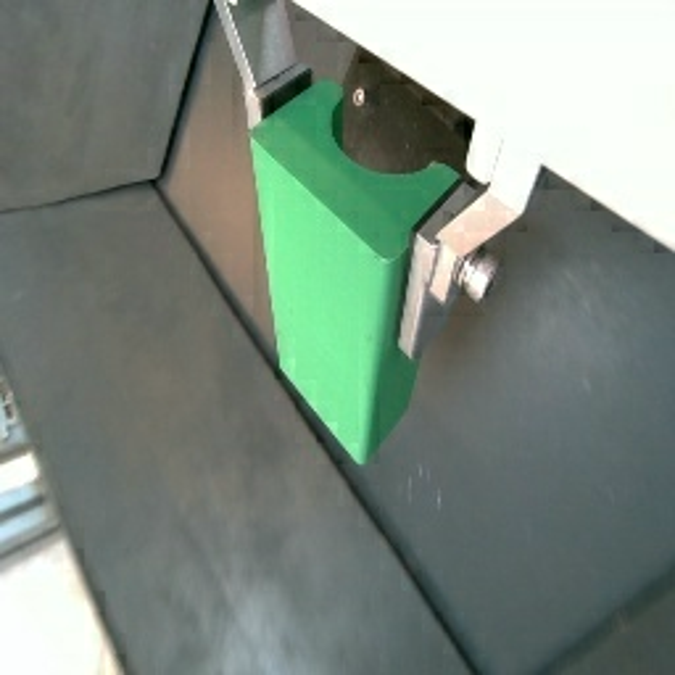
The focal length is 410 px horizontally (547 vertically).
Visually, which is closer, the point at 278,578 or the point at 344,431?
the point at 344,431

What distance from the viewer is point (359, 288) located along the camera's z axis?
0.394 ft

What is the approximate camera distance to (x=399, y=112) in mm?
297

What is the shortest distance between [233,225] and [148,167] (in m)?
0.13

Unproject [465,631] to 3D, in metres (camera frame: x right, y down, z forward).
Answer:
(0.105, 0.171, 0.316)

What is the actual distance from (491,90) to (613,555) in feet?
0.89

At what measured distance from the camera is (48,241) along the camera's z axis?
459 millimetres

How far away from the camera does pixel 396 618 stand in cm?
31.9

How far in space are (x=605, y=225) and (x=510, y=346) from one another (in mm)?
77

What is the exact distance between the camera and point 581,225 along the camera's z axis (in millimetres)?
248

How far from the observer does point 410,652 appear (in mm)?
311

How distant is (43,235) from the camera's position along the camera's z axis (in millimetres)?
463

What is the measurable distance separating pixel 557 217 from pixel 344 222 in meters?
0.20

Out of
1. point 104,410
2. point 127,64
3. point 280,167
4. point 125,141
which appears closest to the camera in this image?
point 280,167

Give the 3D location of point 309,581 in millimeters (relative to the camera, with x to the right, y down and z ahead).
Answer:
(-16, 147, 330)

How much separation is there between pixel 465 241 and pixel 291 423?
0.962ft

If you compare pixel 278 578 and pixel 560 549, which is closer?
pixel 560 549

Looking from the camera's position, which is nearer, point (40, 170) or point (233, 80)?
point (233, 80)

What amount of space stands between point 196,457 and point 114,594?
0.10 m

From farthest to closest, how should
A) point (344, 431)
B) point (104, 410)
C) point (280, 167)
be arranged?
1. point (104, 410)
2. point (344, 431)
3. point (280, 167)

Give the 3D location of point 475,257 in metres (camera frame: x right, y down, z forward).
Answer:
(0.036, -0.015, 0.102)

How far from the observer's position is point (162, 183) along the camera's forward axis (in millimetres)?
472

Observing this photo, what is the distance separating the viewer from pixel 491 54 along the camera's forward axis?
6.8 cm
